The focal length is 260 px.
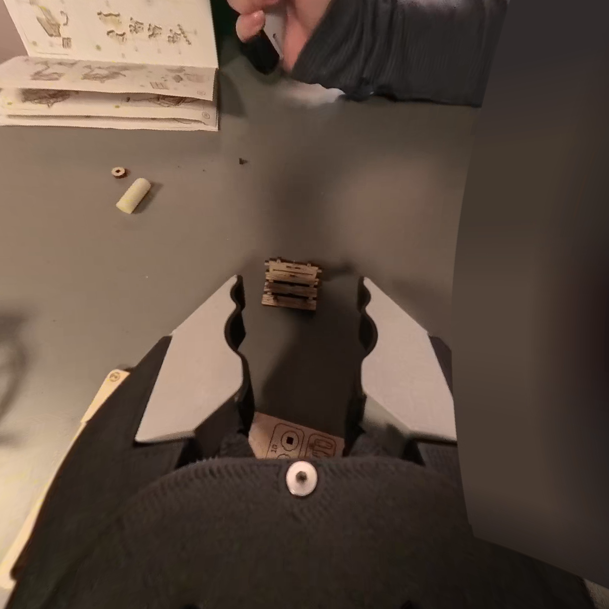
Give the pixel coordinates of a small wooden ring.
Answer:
(118, 172)

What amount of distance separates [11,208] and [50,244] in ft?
0.139

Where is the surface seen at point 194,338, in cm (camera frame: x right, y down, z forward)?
(-3.9, 1.2, 9.0)

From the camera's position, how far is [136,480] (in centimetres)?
5.3

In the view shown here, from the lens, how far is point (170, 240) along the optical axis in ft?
0.583

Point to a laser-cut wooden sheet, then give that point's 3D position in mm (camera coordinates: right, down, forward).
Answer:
[293, 441], at (-6, 74, 138)

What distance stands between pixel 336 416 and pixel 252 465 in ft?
0.337

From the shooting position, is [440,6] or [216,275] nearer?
[216,275]

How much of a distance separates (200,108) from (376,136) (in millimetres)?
160

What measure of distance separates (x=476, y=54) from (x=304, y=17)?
0.165m

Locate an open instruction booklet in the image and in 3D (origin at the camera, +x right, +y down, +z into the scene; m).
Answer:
(108, 66), at (-0.168, -0.204, 0.219)

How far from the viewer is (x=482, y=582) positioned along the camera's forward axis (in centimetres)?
3.9

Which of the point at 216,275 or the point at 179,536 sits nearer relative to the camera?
the point at 179,536

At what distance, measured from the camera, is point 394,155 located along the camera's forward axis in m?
0.235

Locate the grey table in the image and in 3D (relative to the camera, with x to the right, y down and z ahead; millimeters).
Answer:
(165, 247), at (-95, -39, 175)

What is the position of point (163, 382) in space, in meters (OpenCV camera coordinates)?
(-0.041, 0.023, 0.074)

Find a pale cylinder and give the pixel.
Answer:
(133, 196)

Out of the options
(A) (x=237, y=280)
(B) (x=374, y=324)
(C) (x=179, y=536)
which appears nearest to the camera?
(C) (x=179, y=536)

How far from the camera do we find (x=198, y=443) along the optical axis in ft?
0.202

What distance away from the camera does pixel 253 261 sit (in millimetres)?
178

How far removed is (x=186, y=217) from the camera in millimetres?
186

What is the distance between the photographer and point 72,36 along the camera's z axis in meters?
0.224
